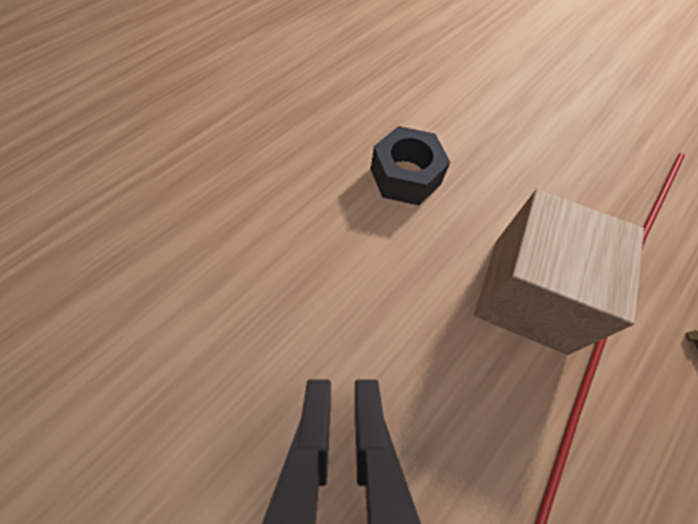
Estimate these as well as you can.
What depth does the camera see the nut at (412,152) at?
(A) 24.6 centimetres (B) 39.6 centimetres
A
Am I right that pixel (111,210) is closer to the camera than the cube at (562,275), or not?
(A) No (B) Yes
A
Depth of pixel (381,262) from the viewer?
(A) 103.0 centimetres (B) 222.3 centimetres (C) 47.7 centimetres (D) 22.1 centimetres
D
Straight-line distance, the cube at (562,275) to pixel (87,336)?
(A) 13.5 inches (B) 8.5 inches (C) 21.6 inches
B
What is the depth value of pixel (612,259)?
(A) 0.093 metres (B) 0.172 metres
B
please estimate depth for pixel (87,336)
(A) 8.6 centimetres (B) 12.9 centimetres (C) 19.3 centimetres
C
